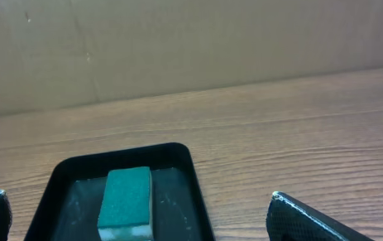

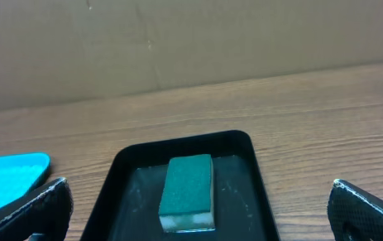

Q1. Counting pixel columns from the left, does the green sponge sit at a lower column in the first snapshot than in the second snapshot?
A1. yes

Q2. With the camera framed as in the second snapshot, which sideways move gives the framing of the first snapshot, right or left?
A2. right

